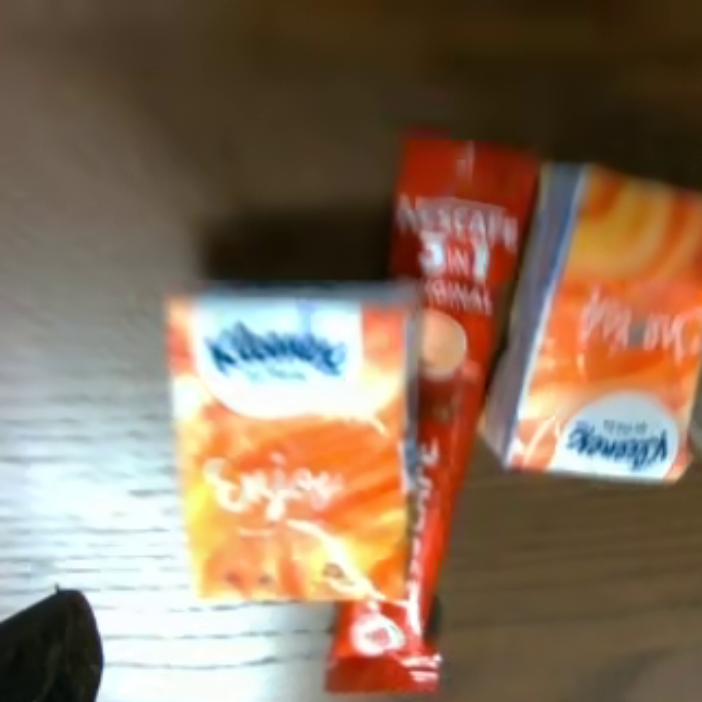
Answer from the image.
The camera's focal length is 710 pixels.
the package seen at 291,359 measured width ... 48 millimeters
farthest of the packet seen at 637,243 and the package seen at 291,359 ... the packet
